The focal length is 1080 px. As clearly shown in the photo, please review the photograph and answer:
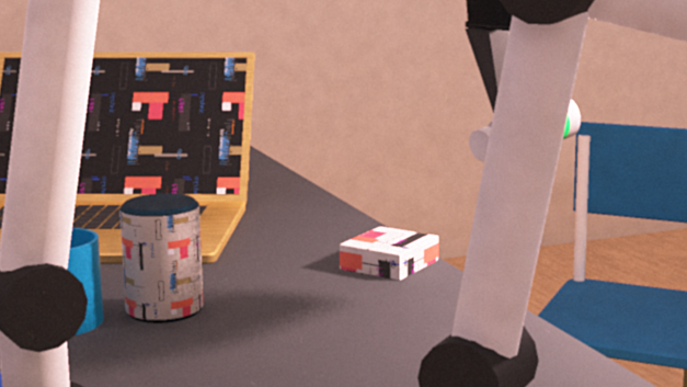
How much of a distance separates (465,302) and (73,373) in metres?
0.437

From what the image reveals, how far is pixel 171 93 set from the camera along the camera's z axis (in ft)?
4.900

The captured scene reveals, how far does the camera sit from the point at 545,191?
1.921 ft

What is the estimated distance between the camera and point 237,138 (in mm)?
1467

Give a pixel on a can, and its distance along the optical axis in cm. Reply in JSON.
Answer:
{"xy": [161, 257], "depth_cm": 101.6}

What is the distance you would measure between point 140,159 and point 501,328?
3.075 ft

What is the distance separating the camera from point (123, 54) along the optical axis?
59.74 inches

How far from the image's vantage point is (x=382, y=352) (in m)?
0.955

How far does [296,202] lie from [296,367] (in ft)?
1.872

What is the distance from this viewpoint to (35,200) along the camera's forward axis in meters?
0.740

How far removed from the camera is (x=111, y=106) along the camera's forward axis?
149.2cm

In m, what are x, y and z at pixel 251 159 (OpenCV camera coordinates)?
(-0.148, -0.055, 1.755)

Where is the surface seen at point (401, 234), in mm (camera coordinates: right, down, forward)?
(65, 45, 1216)

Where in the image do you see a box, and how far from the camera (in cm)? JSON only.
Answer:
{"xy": [389, 252], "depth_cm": 114.7}

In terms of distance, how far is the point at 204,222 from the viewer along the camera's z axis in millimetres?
1341
